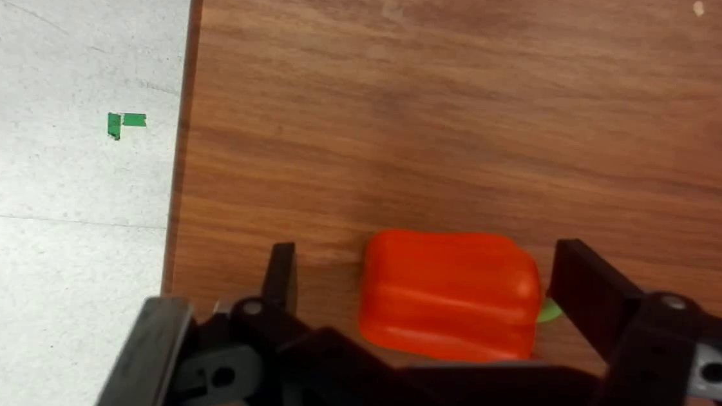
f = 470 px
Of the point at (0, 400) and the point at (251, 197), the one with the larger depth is the point at (0, 400).
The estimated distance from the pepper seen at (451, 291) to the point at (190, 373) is eight centimetres.
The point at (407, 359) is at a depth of nineteen centimetres.
